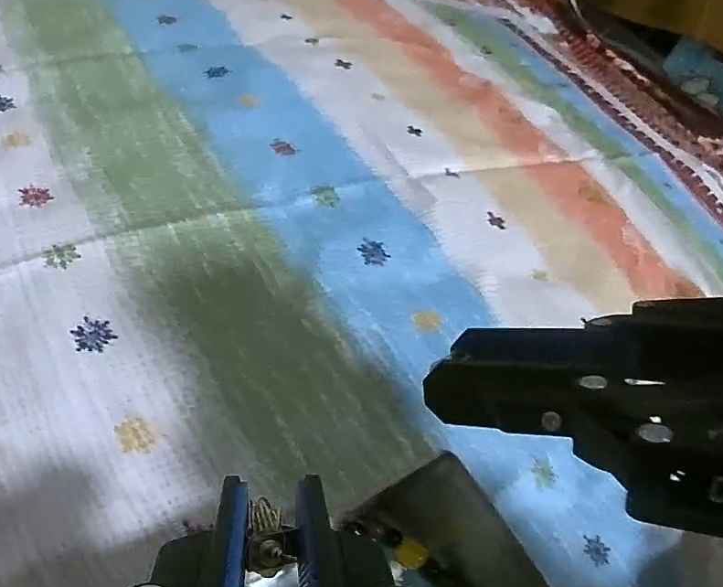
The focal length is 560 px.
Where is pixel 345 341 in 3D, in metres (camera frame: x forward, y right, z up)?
(0.319, -0.009, -0.027)

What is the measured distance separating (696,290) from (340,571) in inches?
23.95

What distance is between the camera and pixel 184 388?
0.261 m

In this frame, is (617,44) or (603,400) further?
(617,44)

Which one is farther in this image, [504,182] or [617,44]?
[617,44]

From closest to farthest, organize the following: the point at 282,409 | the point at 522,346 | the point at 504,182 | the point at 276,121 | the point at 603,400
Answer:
the point at 603,400, the point at 522,346, the point at 282,409, the point at 276,121, the point at 504,182

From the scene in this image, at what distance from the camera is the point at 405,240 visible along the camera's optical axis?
1.311 ft

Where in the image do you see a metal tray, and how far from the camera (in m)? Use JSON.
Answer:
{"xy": [490, 541], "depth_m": 0.207}

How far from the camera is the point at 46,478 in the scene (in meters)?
0.202

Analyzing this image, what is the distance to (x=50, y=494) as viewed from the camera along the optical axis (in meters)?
0.199

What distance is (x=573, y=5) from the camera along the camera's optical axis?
1147mm

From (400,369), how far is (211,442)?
0.395 ft

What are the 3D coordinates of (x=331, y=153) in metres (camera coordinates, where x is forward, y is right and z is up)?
(0.438, -0.022, 0.112)

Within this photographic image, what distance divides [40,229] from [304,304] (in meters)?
0.164

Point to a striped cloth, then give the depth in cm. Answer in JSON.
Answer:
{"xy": [168, 167], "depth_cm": 36.2}

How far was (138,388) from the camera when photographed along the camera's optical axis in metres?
0.251

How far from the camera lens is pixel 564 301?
0.432 metres

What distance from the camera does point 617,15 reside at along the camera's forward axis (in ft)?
3.645

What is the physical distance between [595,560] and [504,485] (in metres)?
0.076

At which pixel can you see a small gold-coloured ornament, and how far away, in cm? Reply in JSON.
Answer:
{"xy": [265, 534], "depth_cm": 11.1}
